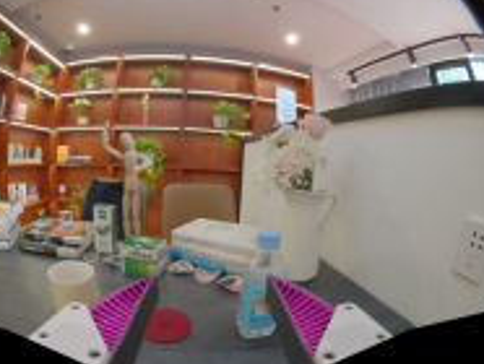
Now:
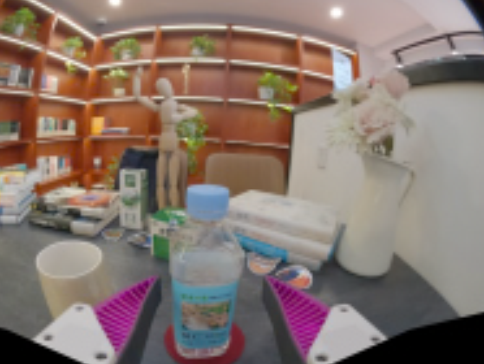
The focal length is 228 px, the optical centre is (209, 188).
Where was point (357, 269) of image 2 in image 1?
[288, 276]
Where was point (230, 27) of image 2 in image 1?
[188, 57]
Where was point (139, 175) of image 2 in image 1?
[109, 210]
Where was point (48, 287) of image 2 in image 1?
[57, 293]
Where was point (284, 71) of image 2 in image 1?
[239, 99]
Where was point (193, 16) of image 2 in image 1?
[155, 47]
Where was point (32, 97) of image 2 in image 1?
[4, 124]
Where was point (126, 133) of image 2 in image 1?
[88, 162]
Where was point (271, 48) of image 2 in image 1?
[227, 76]
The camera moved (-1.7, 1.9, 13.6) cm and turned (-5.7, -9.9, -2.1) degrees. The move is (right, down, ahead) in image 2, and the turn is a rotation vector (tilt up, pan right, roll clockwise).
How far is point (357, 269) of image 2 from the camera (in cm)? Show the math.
Same point in image 1: (288, 276)
Lens distortion: too large to triangulate
Estimated depth: about 32.8 cm
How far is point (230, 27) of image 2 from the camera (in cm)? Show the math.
Same point in image 1: (188, 57)
Lens distortion: too large to triangulate
Estimated depth: about 190.7 cm
